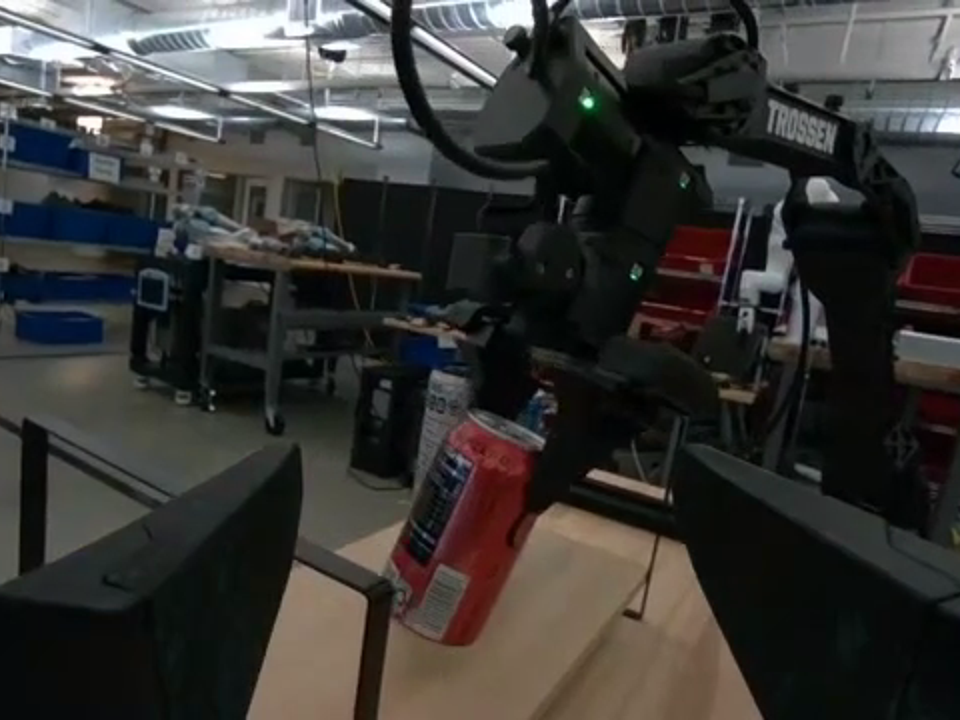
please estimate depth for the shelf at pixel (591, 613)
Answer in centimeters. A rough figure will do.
46
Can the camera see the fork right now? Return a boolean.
false
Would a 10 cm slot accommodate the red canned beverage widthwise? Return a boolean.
true
